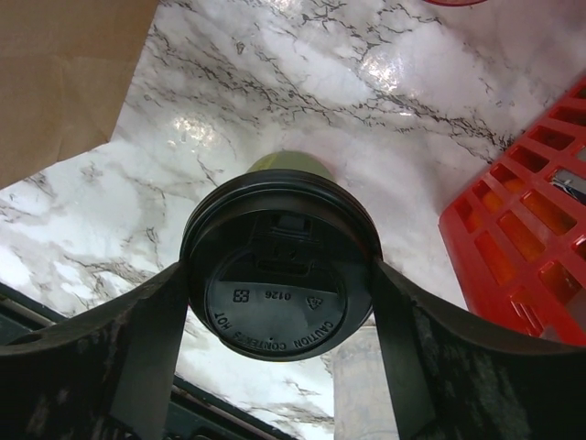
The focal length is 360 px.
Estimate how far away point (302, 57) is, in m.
0.22
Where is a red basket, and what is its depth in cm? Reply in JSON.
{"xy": [514, 231], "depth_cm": 16.7}
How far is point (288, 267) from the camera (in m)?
0.14
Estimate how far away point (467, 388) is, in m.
0.07
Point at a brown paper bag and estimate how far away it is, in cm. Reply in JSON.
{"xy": [70, 52], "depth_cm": 16.8}
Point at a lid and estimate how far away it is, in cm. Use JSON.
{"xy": [279, 247], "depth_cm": 13.4}
